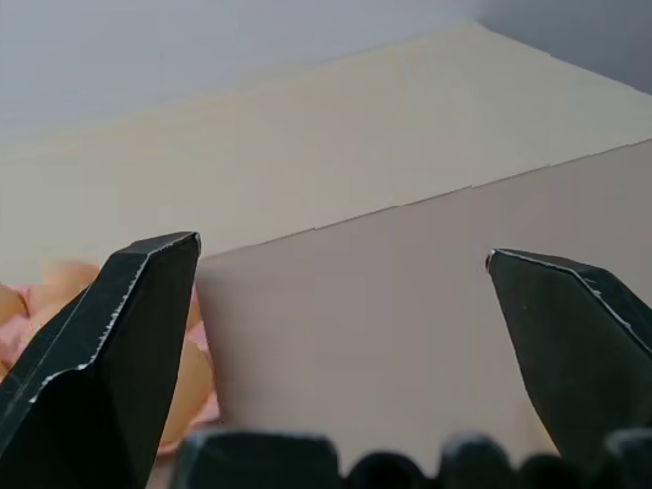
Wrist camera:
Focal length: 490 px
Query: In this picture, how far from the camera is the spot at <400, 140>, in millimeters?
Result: ~436mm
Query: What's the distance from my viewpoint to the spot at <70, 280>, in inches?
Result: ~9.5in
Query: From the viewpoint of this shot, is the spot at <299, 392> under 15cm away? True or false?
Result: false
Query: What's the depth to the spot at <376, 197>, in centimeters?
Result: ~36.3cm
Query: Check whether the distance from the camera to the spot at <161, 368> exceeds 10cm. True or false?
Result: false
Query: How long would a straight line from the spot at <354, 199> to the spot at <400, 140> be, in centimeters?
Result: ~10.1cm
